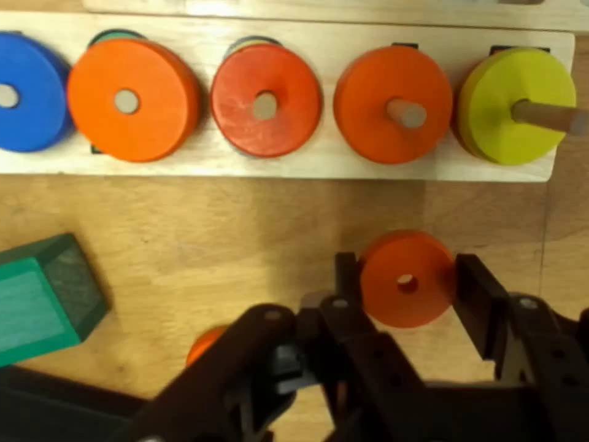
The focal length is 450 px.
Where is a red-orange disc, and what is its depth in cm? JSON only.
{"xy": [263, 69], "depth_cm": 14.4}
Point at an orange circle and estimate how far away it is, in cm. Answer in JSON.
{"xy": [124, 65], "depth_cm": 13.3}
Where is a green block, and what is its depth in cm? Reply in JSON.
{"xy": [20, 301], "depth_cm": 16.0}
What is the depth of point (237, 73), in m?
0.144
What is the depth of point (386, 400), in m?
0.082
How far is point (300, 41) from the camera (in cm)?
15.2
